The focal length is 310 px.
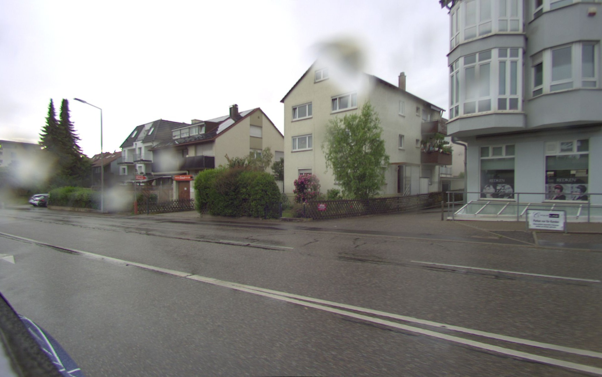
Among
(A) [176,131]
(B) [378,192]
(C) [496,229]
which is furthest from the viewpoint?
(A) [176,131]

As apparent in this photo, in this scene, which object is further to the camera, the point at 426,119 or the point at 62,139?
the point at 62,139

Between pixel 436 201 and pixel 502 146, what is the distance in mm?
11125

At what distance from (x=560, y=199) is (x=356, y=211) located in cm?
861

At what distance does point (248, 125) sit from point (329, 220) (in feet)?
75.5

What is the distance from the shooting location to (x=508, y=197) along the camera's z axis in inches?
542

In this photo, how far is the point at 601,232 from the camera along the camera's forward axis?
881cm

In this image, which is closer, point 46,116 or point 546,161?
point 546,161

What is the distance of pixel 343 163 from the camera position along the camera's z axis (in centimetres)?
1779

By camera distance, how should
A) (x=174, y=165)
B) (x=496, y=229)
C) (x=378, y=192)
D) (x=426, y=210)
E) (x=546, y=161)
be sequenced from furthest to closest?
(x=174, y=165) → (x=426, y=210) → (x=378, y=192) → (x=546, y=161) → (x=496, y=229)

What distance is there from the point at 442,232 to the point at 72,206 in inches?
1276

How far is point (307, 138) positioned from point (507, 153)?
627 inches

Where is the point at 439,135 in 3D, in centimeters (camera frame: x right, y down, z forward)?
(1272, -448, 2787)

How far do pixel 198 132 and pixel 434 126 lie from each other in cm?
2526

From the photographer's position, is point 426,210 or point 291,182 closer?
point 426,210

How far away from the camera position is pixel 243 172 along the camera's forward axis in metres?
17.4

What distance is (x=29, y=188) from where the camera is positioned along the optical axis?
6072 centimetres

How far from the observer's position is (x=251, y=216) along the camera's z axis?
16435 millimetres

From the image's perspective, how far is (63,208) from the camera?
30.9 meters

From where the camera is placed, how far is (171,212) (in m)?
24.3

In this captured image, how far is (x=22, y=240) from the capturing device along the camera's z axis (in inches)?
420

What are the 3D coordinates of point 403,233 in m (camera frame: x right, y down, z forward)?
(3.50, 1.47, 10.26)

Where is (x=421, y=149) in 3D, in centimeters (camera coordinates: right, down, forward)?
(1163, -343, 2907)
